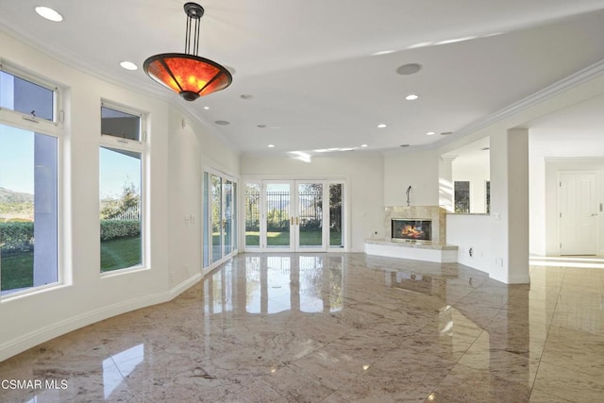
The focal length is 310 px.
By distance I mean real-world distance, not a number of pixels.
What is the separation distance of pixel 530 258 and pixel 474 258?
8.30 feet

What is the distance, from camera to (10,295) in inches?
108

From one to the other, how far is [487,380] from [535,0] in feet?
9.41

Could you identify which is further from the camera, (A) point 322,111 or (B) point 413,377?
(A) point 322,111

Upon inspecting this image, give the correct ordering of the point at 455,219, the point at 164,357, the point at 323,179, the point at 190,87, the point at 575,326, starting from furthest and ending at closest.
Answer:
the point at 323,179 > the point at 455,219 > the point at 575,326 > the point at 164,357 > the point at 190,87

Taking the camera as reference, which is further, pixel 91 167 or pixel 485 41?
pixel 91 167

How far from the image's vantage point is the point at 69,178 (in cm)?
322

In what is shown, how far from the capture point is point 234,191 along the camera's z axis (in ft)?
27.3

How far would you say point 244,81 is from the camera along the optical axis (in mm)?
3811

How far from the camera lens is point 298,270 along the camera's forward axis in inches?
248

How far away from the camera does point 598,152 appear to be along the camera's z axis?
7609 mm

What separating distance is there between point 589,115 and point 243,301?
566 centimetres

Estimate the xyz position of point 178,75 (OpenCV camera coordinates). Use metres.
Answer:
(-0.82, -0.83, 2.04)

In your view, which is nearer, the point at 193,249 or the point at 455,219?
the point at 193,249

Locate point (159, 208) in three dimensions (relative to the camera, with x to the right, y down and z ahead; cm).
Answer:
(-192, 9, 417)

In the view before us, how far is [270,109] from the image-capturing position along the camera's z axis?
4.85 meters

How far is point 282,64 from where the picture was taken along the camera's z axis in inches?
132

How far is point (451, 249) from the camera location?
7.07 metres

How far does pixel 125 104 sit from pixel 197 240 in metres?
2.45

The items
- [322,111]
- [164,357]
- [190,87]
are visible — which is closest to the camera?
[190,87]

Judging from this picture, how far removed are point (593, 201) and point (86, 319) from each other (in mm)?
11113

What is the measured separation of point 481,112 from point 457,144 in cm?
164

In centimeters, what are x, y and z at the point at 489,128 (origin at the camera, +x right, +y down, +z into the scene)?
(337, -131, 556)
